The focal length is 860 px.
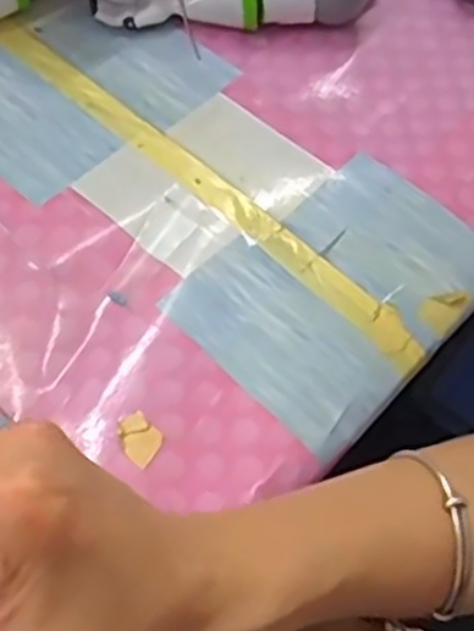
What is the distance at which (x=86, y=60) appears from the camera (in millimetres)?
475

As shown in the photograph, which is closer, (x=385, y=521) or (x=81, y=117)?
(x=385, y=521)

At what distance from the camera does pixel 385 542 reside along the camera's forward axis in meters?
0.287

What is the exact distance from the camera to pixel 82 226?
415 millimetres

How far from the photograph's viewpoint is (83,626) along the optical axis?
229 mm

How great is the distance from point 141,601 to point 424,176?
0.927 feet

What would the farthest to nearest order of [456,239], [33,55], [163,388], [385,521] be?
1. [33,55]
2. [456,239]
3. [163,388]
4. [385,521]

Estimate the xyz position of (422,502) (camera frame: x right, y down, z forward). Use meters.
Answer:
(0.066, 0.067, 0.309)

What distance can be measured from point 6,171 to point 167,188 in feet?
0.276

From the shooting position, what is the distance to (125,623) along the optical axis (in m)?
0.234

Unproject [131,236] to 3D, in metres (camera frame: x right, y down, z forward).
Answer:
(-0.052, -0.039, 0.415)

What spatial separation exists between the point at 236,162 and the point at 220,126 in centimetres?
2.7

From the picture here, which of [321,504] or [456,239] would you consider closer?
[321,504]

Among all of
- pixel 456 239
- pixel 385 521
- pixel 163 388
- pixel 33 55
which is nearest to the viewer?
pixel 385 521

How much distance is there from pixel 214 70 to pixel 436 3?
5.60 inches

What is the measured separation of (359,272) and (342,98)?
111mm

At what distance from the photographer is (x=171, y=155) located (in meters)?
0.440

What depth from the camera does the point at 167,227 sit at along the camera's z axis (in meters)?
0.419

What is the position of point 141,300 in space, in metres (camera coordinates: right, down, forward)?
(-0.045, -0.007, 0.397)

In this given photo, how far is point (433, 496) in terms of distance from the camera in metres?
0.313

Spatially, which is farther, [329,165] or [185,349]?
[329,165]

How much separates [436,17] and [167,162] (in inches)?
7.52

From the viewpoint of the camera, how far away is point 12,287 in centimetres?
39.9
